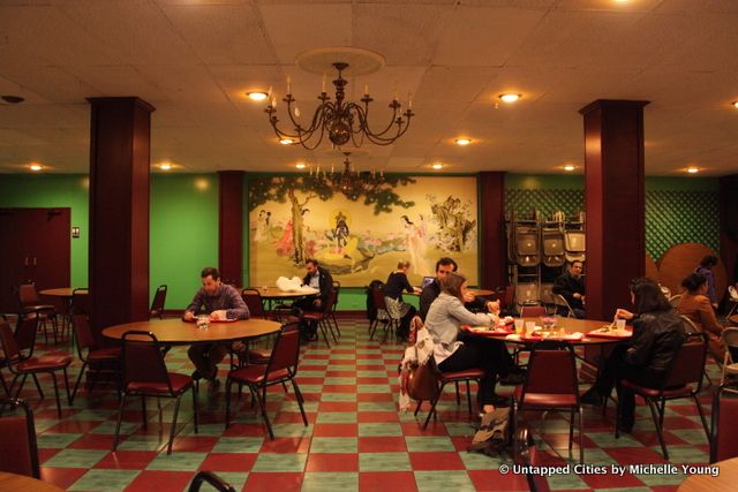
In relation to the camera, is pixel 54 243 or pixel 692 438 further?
pixel 54 243

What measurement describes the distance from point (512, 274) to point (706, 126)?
503cm

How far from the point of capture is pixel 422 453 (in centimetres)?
387

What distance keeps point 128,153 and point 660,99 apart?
5461mm

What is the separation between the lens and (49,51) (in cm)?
430

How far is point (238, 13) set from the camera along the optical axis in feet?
11.8

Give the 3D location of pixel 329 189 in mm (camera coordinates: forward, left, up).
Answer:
(11547, 831, 1180)

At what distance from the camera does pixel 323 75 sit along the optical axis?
180 inches

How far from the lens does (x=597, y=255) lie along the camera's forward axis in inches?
229

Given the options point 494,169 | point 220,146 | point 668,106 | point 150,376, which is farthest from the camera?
point 494,169

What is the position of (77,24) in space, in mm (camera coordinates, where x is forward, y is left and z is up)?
(3787, 1995, 1517)

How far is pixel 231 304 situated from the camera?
17.8ft

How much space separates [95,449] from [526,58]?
4.41 metres

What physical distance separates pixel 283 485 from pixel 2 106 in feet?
17.3

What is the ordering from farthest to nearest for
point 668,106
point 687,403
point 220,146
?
point 220,146 > point 668,106 > point 687,403

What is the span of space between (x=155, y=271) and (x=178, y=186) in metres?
1.85

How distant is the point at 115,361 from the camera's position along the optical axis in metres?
5.39

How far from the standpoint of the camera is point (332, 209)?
11.5 meters

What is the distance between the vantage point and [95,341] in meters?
5.23

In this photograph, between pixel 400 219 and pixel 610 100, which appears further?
pixel 400 219

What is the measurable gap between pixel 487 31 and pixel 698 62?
1990mm

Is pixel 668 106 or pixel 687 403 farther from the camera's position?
pixel 668 106

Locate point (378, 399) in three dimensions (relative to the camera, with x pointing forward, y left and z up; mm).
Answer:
(5262, -93, -1460)
